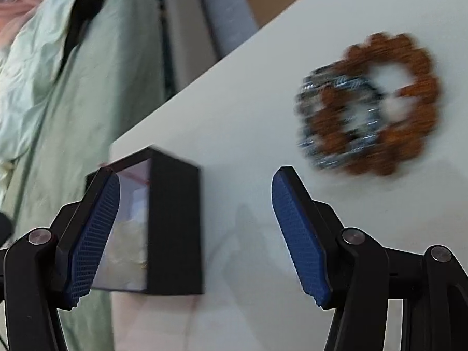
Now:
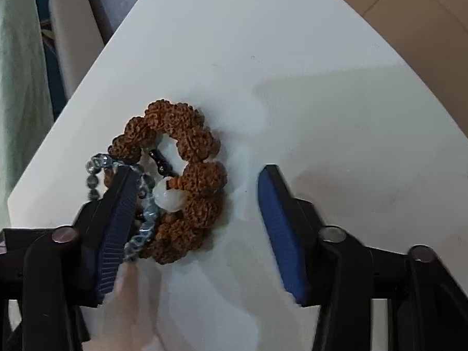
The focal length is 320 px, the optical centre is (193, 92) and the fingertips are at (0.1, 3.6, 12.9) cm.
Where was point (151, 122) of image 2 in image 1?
[376, 48]
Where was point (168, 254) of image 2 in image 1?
[394, 165]
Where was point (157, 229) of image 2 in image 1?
[384, 135]
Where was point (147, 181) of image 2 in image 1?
[376, 94]
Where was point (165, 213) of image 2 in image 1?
[390, 122]
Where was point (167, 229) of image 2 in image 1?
[397, 134]
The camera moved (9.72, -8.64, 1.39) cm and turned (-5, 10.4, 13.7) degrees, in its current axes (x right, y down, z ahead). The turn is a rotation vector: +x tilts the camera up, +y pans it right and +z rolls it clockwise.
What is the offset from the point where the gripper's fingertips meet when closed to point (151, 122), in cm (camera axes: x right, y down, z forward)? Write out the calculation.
In image 1: (376, 48)
Lens distortion: too large to triangulate
Estimated depth ≈ 17.9 cm
Right of the camera = (x - centre x) * depth / focal length = (151 - 193) * 17.9 / 320 = -2.3 cm
Down from the camera = (y - centre y) * depth / focal length = (122 - 92) * 17.9 / 320 = 1.7 cm
Offset = (right, down, depth) - fingertips = (-2.3, 1.7, 17.9) - (0.1, 3.6, 12.9) = (-2.4, -1.9, 5.0) cm
Between the fingers? no
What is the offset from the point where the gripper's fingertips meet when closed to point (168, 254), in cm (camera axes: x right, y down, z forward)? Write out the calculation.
In image 1: (394, 165)
Lens distortion: too large to triangulate
Estimated depth ≈ 15.6 cm
Right of the camera ≈ -1.3 cm
Down from the camera ≈ 8.7 cm
Offset = (right, down, depth) - fingertips = (-1.3, 8.7, 15.6) - (0.1, 3.6, 12.9) = (-1.4, 5.1, 2.7) cm
Between the fingers? no
